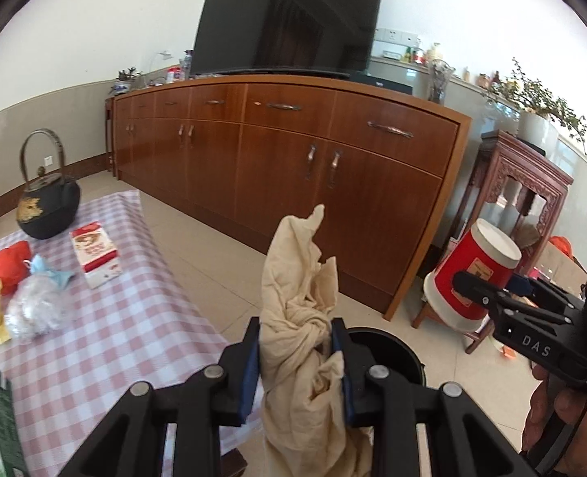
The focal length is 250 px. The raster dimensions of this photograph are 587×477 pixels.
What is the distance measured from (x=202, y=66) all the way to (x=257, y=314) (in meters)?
1.493

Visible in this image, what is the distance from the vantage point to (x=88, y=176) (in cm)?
186.0

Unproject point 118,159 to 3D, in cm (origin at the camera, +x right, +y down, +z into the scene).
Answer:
(-148.9, -71.8, 167.7)

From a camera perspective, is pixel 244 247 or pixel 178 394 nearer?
pixel 178 394

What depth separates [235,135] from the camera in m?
0.958

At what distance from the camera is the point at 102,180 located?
5.794ft

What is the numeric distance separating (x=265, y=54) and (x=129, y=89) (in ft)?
5.221

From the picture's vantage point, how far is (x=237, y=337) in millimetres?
718

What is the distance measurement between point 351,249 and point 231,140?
0.661m

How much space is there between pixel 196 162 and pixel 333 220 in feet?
2.454

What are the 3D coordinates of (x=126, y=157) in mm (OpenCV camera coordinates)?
(-1300, -669, 1573)

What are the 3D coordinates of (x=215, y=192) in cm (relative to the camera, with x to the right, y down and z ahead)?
(-36.9, -22.5, 114.1)

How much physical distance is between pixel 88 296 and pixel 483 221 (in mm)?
401

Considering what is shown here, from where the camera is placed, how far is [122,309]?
206 mm

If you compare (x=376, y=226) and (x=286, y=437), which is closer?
(x=286, y=437)

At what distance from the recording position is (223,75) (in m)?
1.166

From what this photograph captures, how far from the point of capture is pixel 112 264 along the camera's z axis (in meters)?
0.233

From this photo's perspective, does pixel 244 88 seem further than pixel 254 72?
No

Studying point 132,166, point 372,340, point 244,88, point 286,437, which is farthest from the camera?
point 132,166

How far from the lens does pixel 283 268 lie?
115 millimetres

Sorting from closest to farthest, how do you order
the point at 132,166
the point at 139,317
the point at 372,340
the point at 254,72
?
the point at 139,317, the point at 372,340, the point at 254,72, the point at 132,166

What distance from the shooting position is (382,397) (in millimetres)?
60

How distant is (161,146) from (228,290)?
995 millimetres
